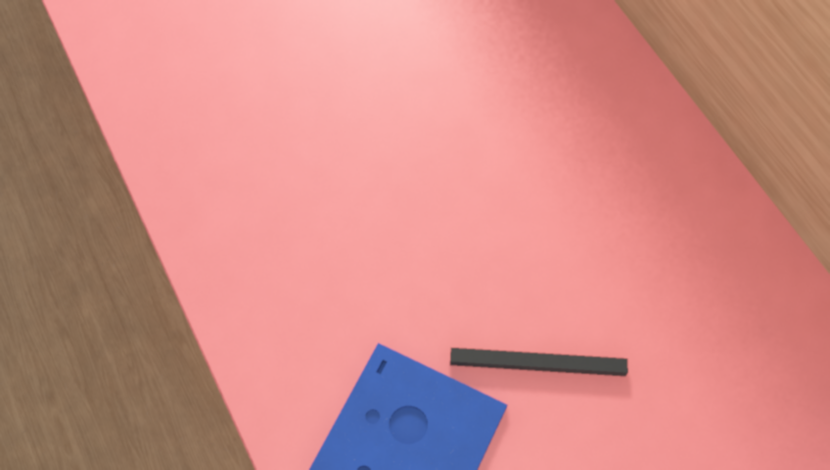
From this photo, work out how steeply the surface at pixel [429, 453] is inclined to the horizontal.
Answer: About 0°.
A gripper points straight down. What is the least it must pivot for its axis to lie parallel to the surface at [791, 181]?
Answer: About 0°.
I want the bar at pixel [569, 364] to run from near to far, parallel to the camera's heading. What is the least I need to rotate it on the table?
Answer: About 85°.
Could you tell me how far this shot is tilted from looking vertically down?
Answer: About 26°.
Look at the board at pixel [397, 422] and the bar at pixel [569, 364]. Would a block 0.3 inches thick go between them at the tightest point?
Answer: Yep.
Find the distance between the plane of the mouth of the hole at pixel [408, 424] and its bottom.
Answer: About 0.2 inches.
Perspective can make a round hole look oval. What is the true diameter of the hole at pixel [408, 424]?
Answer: About 1.6 inches.
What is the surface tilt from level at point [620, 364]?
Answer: About 0°.
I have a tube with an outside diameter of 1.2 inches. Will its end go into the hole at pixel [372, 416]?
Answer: Nope.
